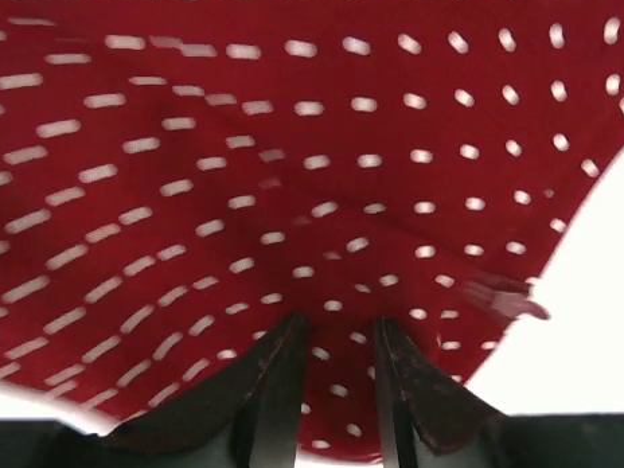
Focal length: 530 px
What depth would a depth sensor at the camera report for point [545, 135]? Answer in centimetres. Format: JSON
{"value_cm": 13.3}
How far from point [455, 168] is point [418, 370]? Answer in centimetres. Format: JSON
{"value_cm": 6.0}
Hey, which is nearer the camera, point [418, 370] or point [80, 19]? Format: JSON
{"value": "point [418, 370]"}
Would you say point [455, 168] or point [186, 375] is farther from the camera? Format: JSON
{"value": "point [186, 375]"}
